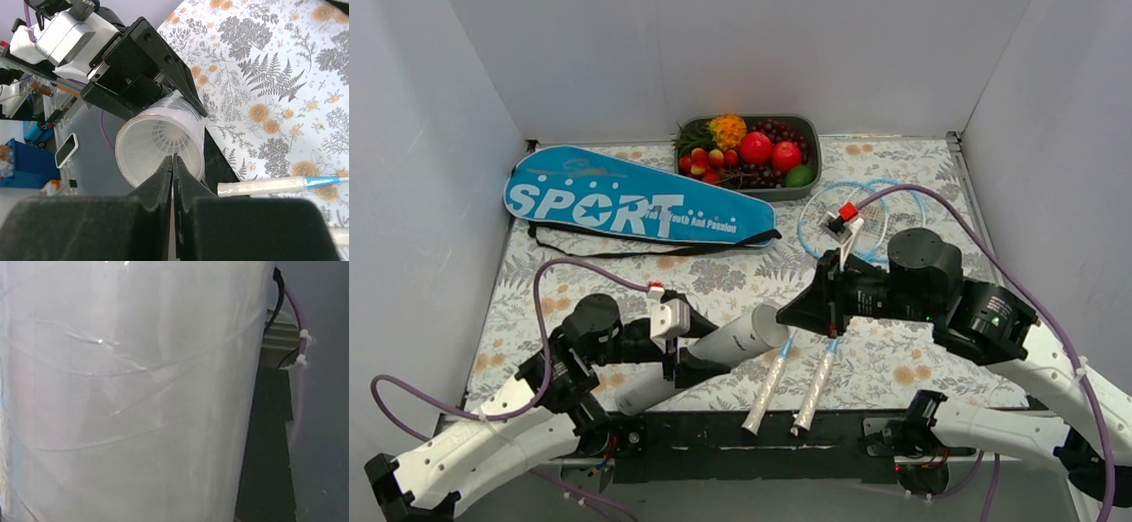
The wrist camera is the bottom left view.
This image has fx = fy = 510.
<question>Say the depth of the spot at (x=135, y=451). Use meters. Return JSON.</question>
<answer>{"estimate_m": 0.089}</answer>
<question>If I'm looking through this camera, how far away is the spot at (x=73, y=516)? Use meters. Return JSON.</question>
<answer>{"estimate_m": 0.092}</answer>
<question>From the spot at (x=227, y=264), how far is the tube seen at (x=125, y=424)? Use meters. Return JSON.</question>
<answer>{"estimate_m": 0.032}</answer>
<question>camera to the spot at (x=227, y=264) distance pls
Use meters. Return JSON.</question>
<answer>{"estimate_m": 0.090}</answer>
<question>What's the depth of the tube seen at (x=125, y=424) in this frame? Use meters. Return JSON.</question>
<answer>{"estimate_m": 0.089}</answer>
